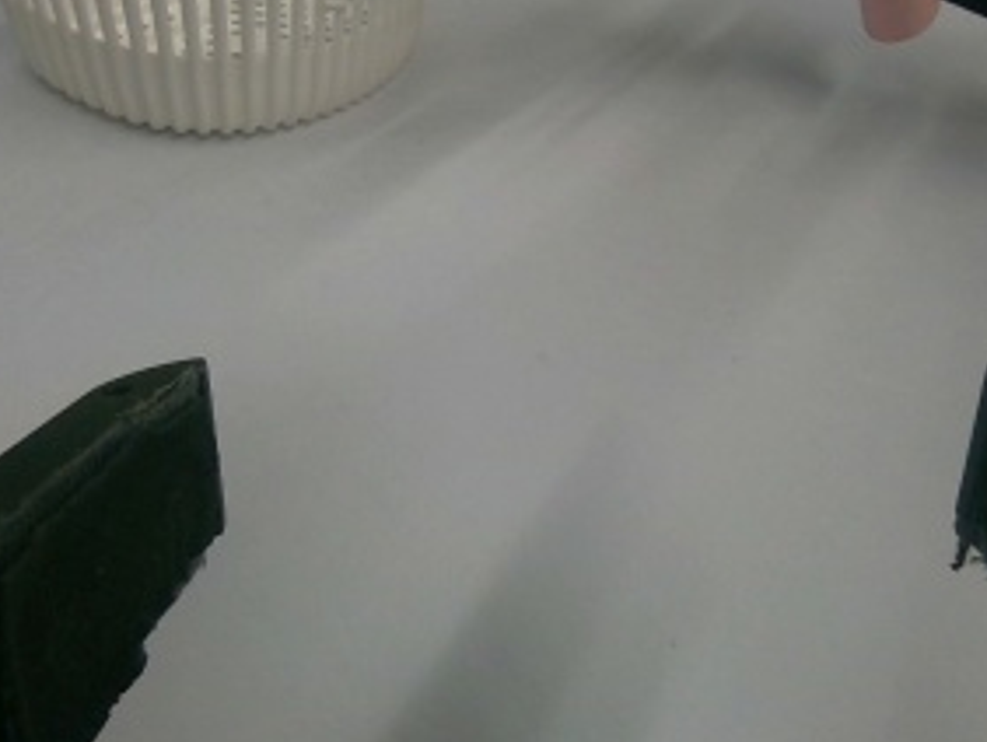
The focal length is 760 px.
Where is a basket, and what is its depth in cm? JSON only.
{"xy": [208, 12], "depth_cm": 22.0}
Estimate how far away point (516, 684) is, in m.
0.164
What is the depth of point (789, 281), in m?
0.277
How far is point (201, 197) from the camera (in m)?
0.240
